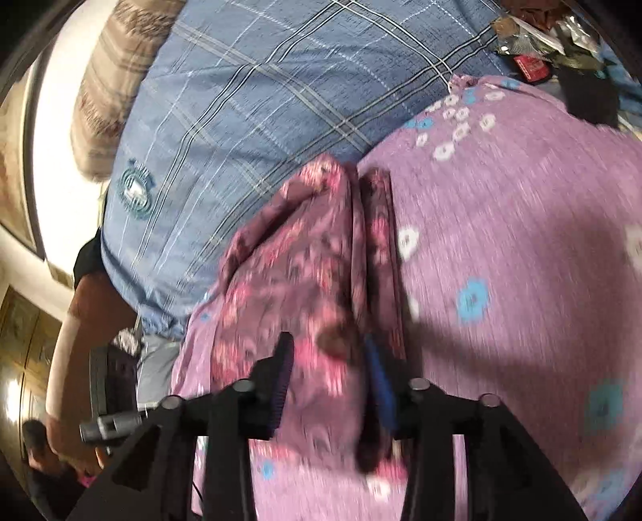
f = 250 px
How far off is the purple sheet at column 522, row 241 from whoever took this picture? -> 9.6 cm.
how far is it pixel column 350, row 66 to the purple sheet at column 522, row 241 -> 24.5 cm.
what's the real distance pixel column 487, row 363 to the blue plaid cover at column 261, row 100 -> 34.0 cm.
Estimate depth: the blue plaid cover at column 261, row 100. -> 25.0 cm.
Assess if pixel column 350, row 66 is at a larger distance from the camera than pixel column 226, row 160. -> No.
